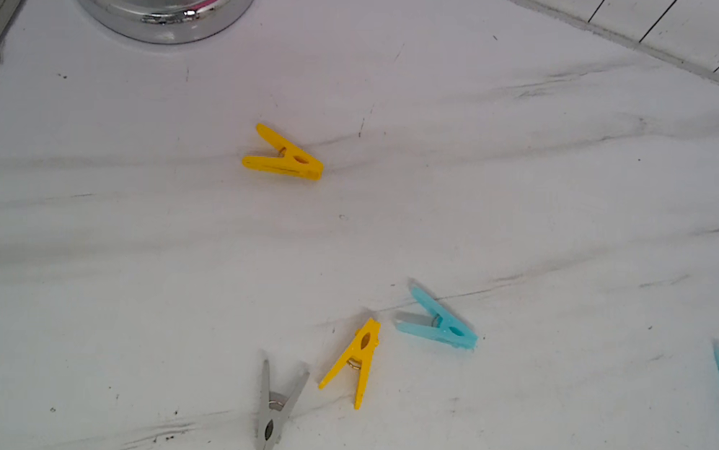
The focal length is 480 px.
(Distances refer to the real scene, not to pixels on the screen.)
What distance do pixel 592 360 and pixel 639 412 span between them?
0.047m

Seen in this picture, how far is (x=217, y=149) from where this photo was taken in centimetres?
36.0

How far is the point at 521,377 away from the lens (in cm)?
33.5

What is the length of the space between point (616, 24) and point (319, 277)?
13.87 inches

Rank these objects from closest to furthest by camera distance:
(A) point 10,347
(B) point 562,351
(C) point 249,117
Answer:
(A) point 10,347 → (B) point 562,351 → (C) point 249,117

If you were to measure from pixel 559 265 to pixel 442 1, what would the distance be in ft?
0.752

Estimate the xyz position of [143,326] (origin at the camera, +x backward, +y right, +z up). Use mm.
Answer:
(-305, -140, -63)

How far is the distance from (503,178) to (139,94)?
0.913 feet

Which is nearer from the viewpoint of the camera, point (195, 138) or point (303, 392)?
point (303, 392)

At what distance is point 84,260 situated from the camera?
315 mm

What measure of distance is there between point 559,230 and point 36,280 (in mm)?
372

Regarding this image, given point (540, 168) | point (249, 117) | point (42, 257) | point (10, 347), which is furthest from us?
point (540, 168)

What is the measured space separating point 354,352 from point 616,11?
37.0cm

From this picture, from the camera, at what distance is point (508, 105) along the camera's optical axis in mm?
417

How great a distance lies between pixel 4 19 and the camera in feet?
1.341

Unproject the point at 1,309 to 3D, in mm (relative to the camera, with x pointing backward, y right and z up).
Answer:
(-295, -226, -51)

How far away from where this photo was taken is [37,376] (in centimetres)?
28.4

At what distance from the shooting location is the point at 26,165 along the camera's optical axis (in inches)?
13.04

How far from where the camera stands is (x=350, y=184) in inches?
14.45

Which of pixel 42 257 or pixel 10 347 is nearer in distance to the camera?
pixel 10 347

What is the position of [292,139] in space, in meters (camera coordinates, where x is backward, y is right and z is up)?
(-0.372, -0.050, 0.056)

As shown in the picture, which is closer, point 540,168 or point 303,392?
point 303,392

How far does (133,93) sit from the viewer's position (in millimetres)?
364
